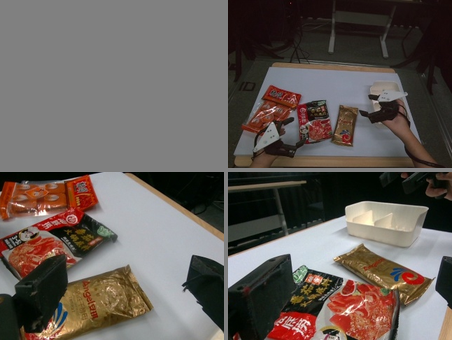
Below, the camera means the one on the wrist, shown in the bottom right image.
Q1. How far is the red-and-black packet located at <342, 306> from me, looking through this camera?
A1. 0.209 meters.

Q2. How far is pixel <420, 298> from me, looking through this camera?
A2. 0.256 meters.

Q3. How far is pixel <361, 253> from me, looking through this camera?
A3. 0.368 meters.

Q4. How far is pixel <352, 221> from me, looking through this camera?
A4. 0.530 meters.

